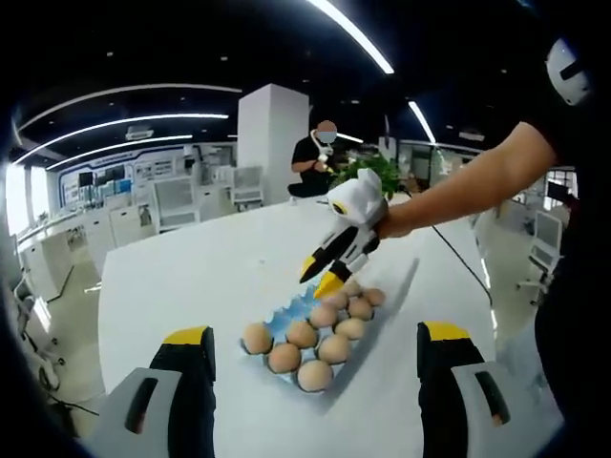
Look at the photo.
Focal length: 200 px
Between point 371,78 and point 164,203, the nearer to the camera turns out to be point 164,203.
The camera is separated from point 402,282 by forty-four centimetres.
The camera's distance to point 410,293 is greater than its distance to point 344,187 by eleven centimetres.
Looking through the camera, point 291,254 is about sixty centimetres away.
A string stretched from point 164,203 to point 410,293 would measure two hundred one centimetres.
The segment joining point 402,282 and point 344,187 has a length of twenty-nine centimetres.
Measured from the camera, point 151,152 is four hundred seventy centimetres away.
